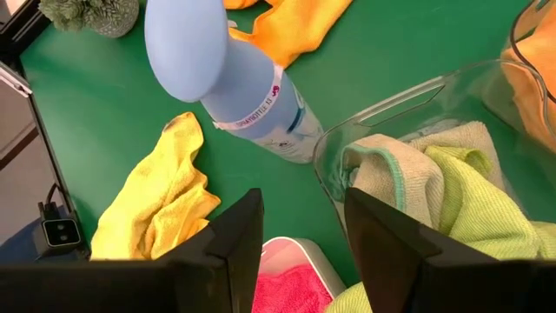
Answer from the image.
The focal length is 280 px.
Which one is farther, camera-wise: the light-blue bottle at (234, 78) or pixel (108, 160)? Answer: Pixel (108, 160)
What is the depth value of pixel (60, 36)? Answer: 559 millimetres
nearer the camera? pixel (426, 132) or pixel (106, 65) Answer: Pixel (426, 132)
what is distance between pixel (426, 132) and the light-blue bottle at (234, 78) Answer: 241 millimetres
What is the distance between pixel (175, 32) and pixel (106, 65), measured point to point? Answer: 463 millimetres
